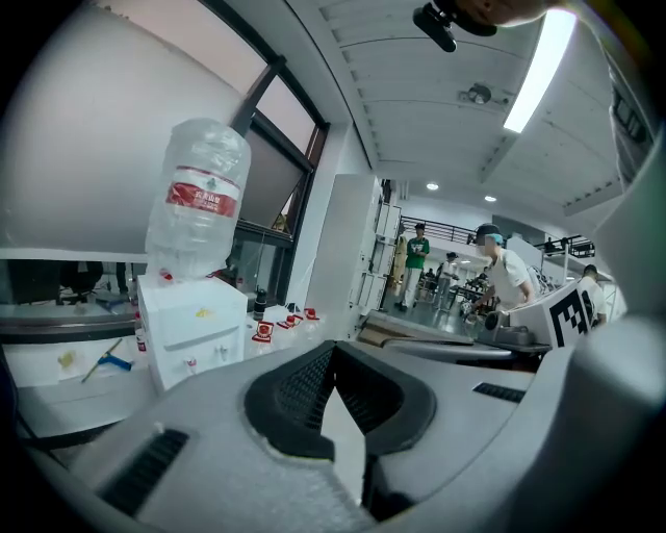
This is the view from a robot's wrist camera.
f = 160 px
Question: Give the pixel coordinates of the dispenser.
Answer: <193, 333>

